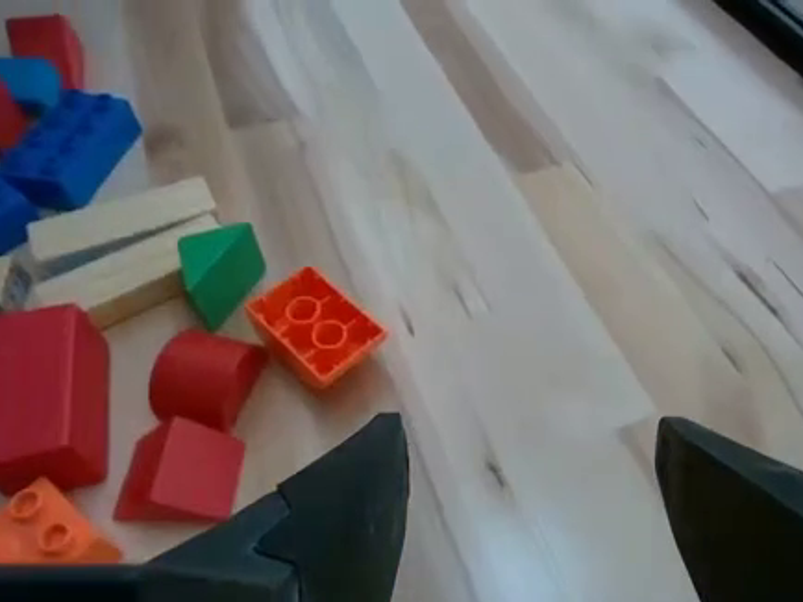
Question: How far in front of the end effector tip, along its axis, is the orange block located at (319, 332)? (Unit: centimeters)
Answer: approx. 12.4cm

Question: My fingers need to get to the blue brick located at (63, 158). Left or right, up or down, forward or back, by how much each? (Unit: centimeters)
Answer: 20.6cm left, 3.6cm up and 19.3cm forward

Question: do i go right to grab the red block located at (39, 419)?
Answer: nope

